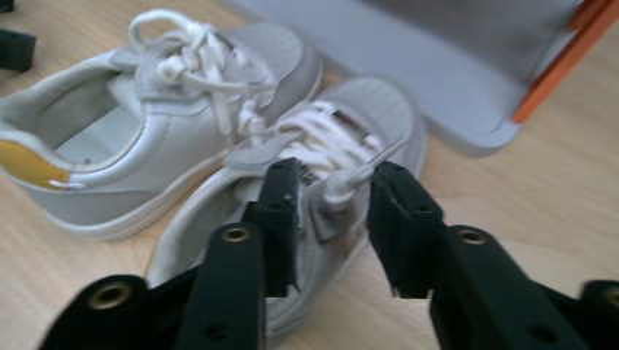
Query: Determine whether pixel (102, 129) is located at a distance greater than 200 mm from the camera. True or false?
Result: False
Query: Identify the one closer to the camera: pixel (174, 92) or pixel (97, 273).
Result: pixel (174, 92)
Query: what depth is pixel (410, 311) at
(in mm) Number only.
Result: 153
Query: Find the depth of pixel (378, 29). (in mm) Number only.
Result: 222
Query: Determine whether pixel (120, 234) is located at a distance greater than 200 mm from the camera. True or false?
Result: False
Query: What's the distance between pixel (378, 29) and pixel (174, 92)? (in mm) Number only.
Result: 158
